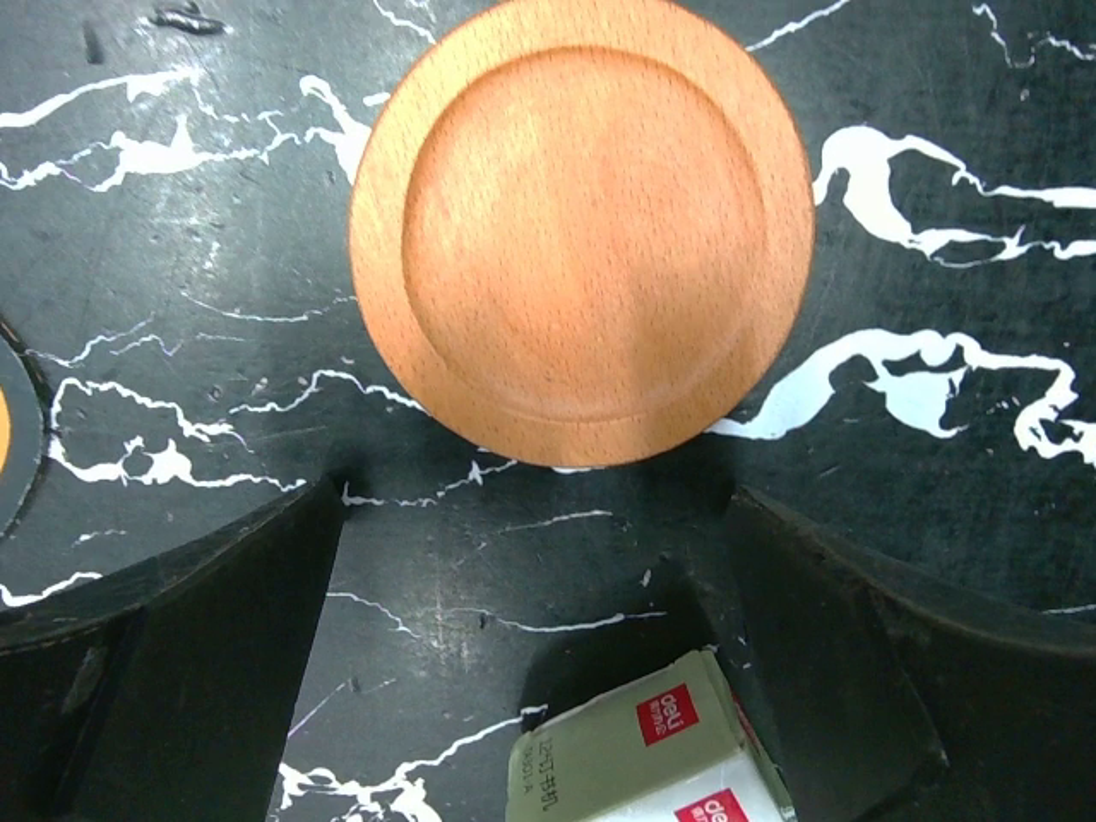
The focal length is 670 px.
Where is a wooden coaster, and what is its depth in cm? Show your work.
Location: (584, 209)
Opposite edges: (350, 232), (812, 232)
Span in pixels = 812 - 350 = 462 px
Real span ≈ 8.9 cm
Depth = focal length × real span / span in pixels = 670 × 8.9 / 462 = 12.9 cm
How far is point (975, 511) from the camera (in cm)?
15.2
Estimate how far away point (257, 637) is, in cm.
10.8
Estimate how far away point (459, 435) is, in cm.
14.7
